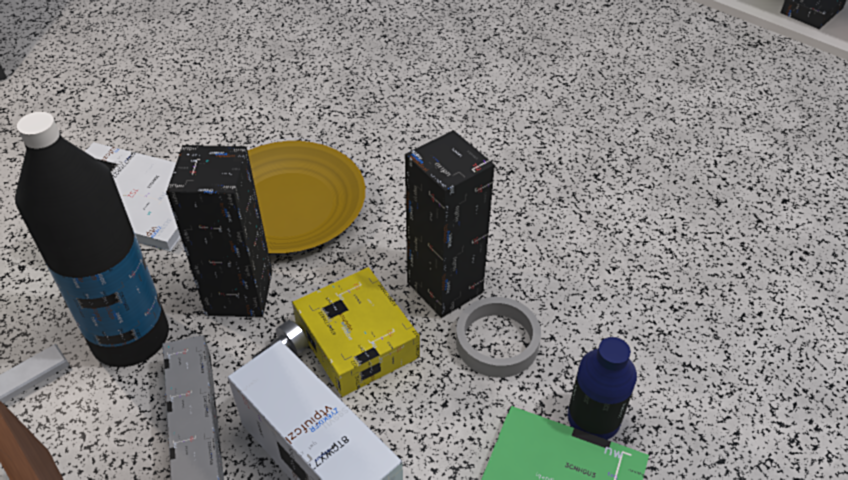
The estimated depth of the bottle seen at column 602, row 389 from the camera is 78.7cm.
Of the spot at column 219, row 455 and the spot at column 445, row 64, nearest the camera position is the spot at column 219, row 455.
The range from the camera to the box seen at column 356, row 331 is 89.1cm.
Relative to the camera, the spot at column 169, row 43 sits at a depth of 132.3cm.
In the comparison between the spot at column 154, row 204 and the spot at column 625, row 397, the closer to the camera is the spot at column 625, row 397.
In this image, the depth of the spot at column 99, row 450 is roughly 84.4cm.
